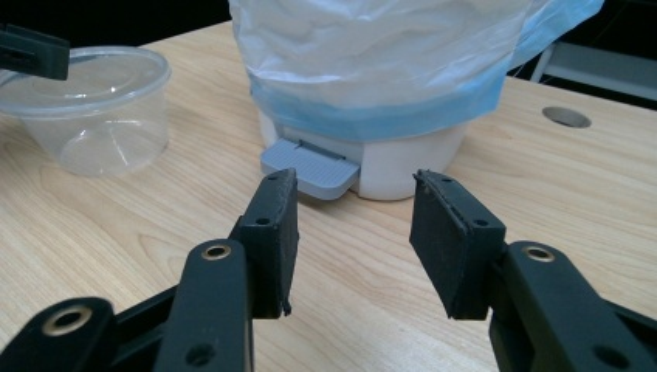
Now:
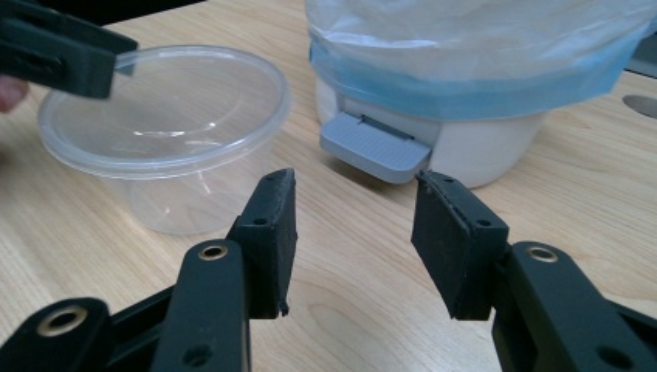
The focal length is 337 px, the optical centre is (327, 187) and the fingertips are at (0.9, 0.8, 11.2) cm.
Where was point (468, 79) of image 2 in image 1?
[373, 106]
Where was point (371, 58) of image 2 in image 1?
[294, 91]
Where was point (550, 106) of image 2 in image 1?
[448, 123]
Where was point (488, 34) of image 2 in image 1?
[380, 69]
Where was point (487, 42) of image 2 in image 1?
[381, 75]
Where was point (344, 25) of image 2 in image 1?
[270, 64]
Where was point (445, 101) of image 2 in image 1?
[360, 125]
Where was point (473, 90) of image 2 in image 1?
[379, 115]
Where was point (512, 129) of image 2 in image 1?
[425, 145]
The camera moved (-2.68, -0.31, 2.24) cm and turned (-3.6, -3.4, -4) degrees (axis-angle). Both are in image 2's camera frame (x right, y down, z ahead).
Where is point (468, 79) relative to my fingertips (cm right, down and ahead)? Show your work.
Match in image 1: (373, 106)
Lens distortion: small
Without the rotation = (373, 106) rotated by (3.6, 3.4, 4) degrees = (401, 86)
Parallax in x = 401 − 468 = -67 px
Pixels from centre = 401 − 327 = 74 px
Depth = (focal length × move right − pixels from centre × move ahead) ÷ parallax = (337 × (-2.68) − 74 × 2.24) ÷ (-67) = (-903.16 − 165.76) ÷ (-67) = -1068.92 ÷ (-67) = 16.0 cm
Right of the camera = (x − centre x) × depth ÷ focal length = (468 − 327) × 16.0 ÷ 337 = 6.7 cm
Down from the camera = (y − centre y) × depth ÷ focal length = (79 − 187) × 16.0 ÷ 337 = -5.1 cm
Offset = (right, down, depth) − fingertips = (6.7, -5.1, 16.0) − (0.9, 0.8, 11.2) = (5.8, -5.9, 4.8) cm
Between the fingers? no
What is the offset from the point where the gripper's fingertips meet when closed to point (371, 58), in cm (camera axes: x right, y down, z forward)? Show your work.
Match in image 1: (294, 91)
Lens distortion: small
Without the rotation = (294, 91) rotated by (3.6, 3.4, 4) degrees = (321, 67)
Parallax in x = 321 − 371 = -50 px
Pixels from centre = 321 − 327 = -6 px
Depth = (focal length × move right − pixels from centre × move ahead) ÷ parallax = (337 × (-2.68) − (-6) × 2.24) ÷ (-50) = (-903.16 − (-13.44)) ÷ (-50) = -889.72 ÷ (-50) = 17.8 cm
Right of the camera = (x − centre x) × depth ÷ focal length = (371 − 327) × 17.8 ÷ 337 = 2.3 cm
Down from the camera = (y − centre y) × depth ÷ focal length = (58 − 187) × 17.8 ÷ 337 = -6.8 cm
Offset = (right, down, depth) − fingertips = (2.3, -6.8, 17.8) − (0.9, 0.8, 11.2) = (1.4, -7.6, 6.6) cm
Between the fingers? no
